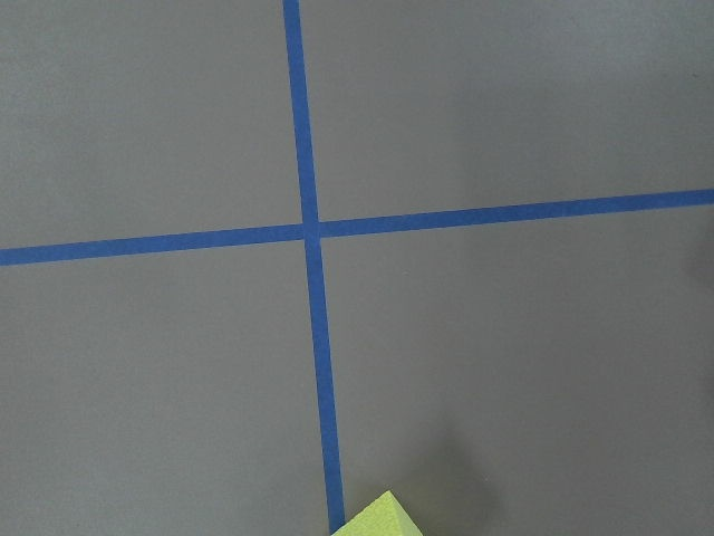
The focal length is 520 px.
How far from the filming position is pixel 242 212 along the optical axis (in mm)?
321

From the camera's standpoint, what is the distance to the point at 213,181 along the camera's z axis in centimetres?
32.2

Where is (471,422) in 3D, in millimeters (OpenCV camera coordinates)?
(71, 94, 320)

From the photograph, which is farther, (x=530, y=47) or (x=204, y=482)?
(x=530, y=47)

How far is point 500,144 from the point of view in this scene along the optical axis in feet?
1.079

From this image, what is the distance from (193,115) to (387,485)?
25.8cm

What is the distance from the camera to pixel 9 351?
1.025 ft

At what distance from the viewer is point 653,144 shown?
33.3cm

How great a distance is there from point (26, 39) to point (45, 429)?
0.241m

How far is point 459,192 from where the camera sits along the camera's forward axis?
327 mm

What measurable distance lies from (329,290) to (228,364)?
0.076m

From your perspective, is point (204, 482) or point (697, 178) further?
point (697, 178)

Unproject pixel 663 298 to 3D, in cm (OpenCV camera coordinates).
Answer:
(19.4, 1.8, 32.8)

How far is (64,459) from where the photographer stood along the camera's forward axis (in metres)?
0.310

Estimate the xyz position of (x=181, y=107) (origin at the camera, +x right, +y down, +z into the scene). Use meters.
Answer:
(-0.110, -0.101, 0.323)

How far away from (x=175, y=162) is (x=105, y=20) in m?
0.101

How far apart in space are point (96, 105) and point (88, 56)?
32mm

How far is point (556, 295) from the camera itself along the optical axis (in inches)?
12.83

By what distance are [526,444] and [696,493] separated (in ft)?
0.371

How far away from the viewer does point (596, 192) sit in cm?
33.0
